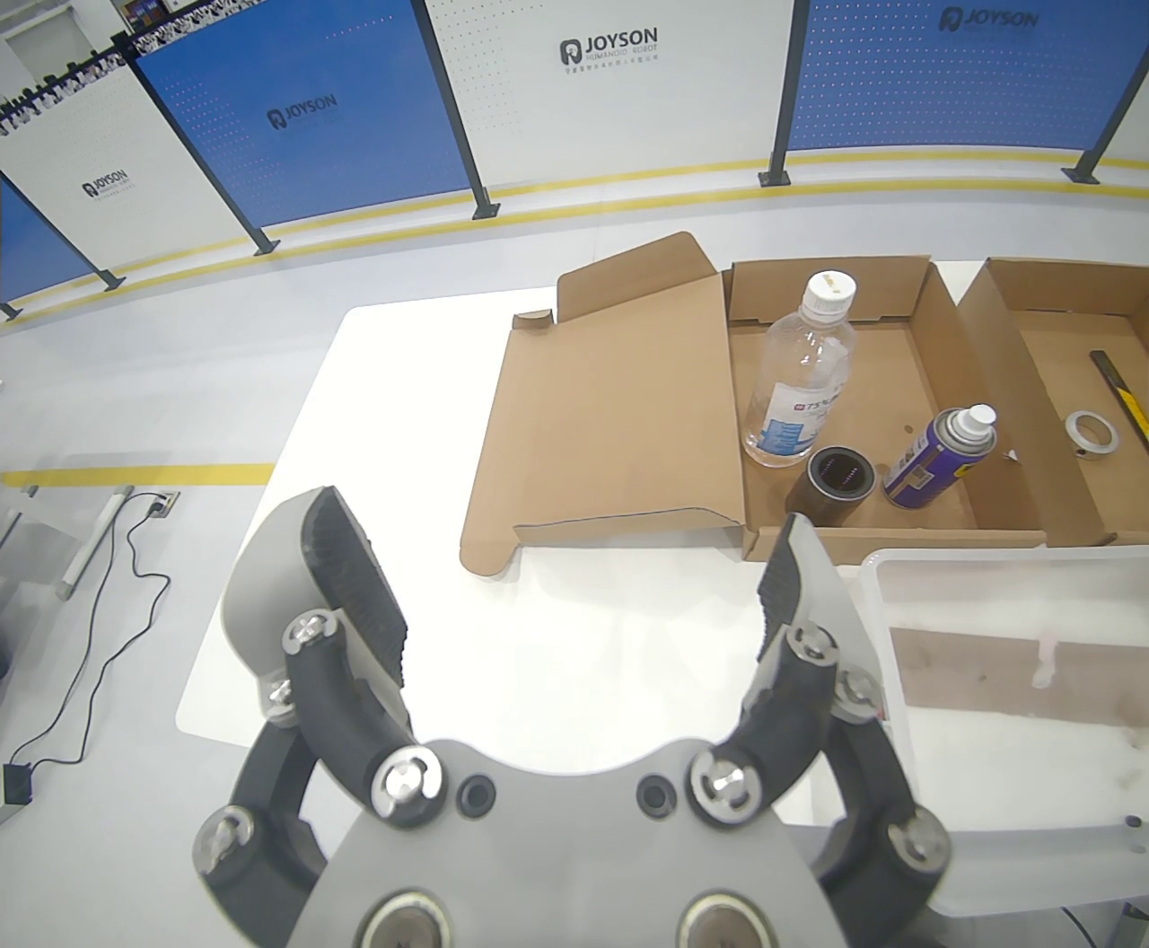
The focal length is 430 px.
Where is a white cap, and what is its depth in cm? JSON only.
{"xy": [828, 297], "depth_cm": 27.1}
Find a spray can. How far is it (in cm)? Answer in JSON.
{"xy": [959, 435], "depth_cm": 29.6}
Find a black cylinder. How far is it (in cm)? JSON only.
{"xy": [836, 482], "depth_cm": 34.4}
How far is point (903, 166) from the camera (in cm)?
184.4
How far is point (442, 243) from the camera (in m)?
2.22
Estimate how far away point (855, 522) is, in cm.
38.0
